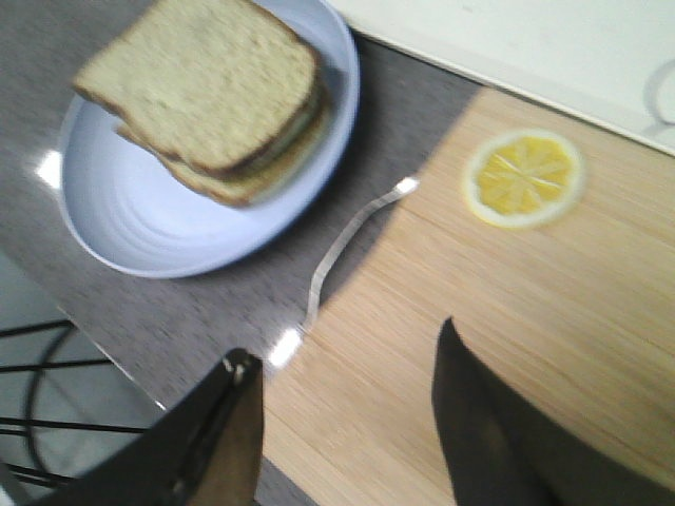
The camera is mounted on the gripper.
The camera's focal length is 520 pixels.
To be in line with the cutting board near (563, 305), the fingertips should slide 11 cm to the right.
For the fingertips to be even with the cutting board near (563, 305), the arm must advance 13 cm.
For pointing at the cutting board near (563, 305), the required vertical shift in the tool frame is down.
